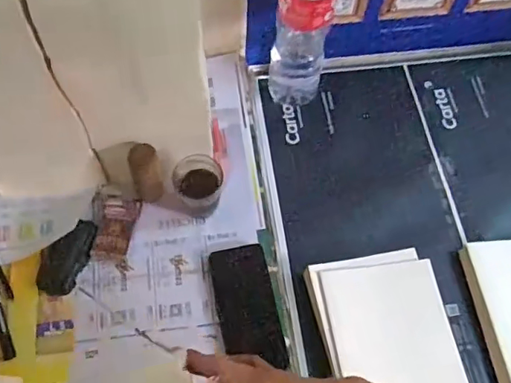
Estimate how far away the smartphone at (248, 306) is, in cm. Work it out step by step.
Edges: (248, 244), (277, 368)
True size across the line of sight ~ 17.2 cm
Apparent size = sqrt((277 - 248)**2 + (368 - 244)**2) = 127 px
Focal length ~ 510 px
Distance from the camera = focal length * true size / apparent size = 510 * 17.2 / 127 = 69.1 cm
